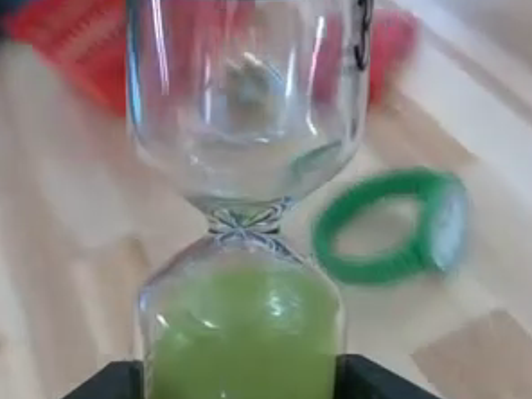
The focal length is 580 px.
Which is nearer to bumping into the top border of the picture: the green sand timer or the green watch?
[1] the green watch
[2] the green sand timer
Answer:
2
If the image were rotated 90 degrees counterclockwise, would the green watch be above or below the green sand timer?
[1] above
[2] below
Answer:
1
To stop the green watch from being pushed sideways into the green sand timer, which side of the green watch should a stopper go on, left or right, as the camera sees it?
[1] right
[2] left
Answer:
2
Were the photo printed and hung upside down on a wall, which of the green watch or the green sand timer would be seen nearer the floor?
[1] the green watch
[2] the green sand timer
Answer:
2
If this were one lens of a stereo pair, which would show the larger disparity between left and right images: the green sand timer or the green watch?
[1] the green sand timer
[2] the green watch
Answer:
1
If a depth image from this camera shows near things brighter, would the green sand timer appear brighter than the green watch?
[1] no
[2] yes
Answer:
2
